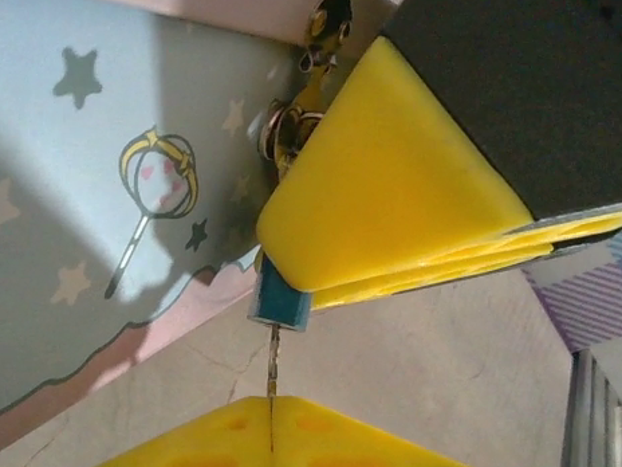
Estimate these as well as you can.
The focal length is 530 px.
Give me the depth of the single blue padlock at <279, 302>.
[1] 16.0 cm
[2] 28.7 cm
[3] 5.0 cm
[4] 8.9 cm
[4]

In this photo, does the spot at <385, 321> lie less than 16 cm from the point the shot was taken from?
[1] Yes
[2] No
[2]

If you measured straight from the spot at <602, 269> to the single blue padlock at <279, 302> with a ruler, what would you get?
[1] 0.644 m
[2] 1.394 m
[1]

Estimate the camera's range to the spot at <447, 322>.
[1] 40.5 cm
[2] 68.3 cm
[1]

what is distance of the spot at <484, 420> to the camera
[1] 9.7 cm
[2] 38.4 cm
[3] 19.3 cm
[2]

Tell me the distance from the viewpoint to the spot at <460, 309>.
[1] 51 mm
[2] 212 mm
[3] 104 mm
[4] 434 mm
[4]

